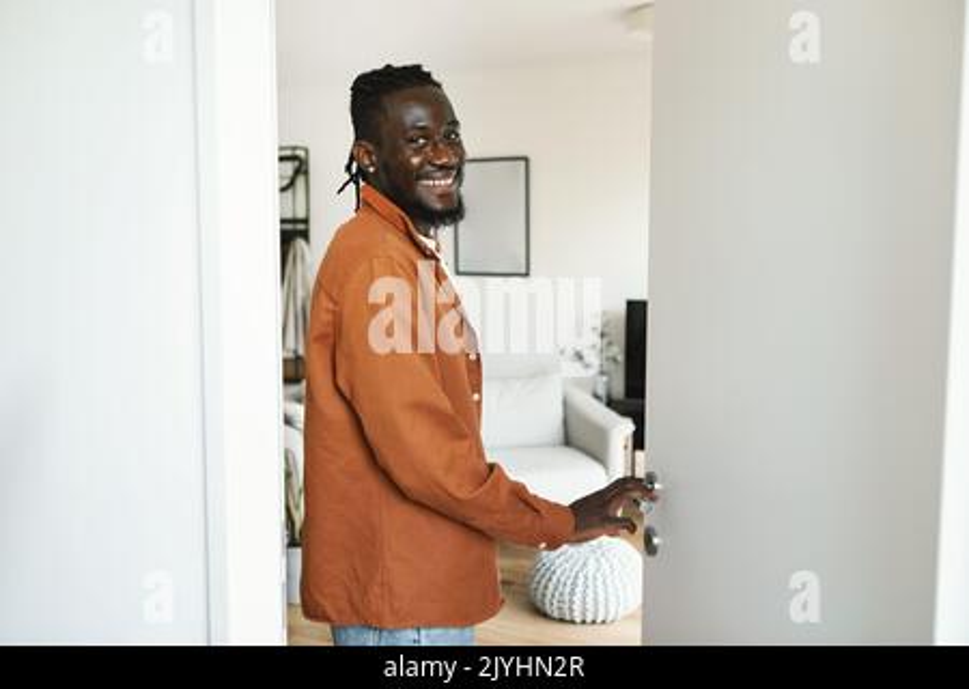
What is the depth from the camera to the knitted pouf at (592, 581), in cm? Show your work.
Opposite edges: (528, 581), (642, 580)
Real size parallel to the image plane ≈ 35.6 cm
Size in the image = √((642 − 528)² + (581 − 580)²) = 114 px
Focal length ≈ 930 px
Distance = focal length × real size ÷ size in the image = 930 × 35.6 ÷ 114 = 290.4 cm
